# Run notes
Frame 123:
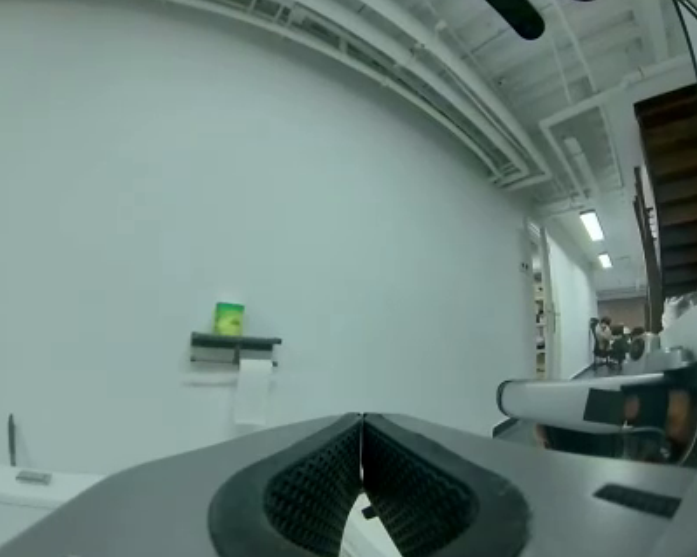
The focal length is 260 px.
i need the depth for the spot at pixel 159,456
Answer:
65.2 centimeters
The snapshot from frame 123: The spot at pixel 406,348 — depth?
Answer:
131.5 centimeters
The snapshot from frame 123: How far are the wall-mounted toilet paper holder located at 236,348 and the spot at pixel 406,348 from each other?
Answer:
84.9 centimeters
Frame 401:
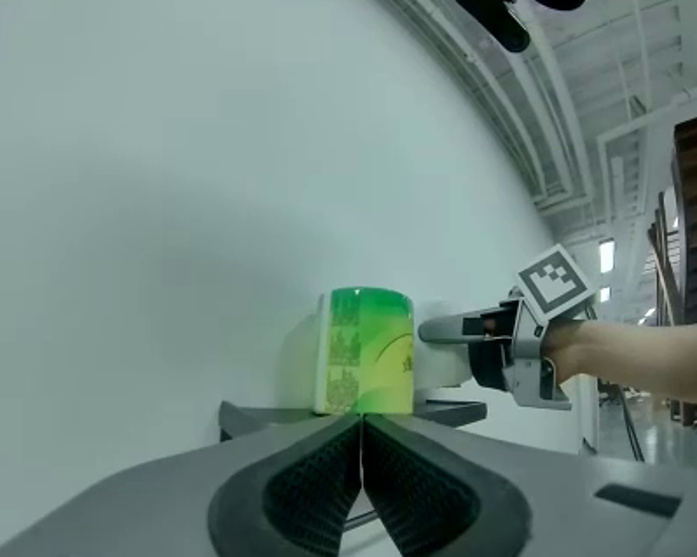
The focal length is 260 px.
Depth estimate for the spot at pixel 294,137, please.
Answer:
31.0 centimeters
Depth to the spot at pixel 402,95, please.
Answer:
59.1 centimeters
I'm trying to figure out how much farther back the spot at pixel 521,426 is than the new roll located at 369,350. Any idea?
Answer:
42.3 centimeters
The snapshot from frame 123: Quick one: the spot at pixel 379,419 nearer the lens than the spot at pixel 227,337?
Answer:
yep
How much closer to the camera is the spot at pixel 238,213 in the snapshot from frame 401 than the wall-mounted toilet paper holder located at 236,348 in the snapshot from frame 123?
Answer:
55.6 centimeters
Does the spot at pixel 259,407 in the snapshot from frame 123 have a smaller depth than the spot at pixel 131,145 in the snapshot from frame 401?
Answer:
nope
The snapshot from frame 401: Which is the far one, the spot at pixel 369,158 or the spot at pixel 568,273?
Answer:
the spot at pixel 369,158
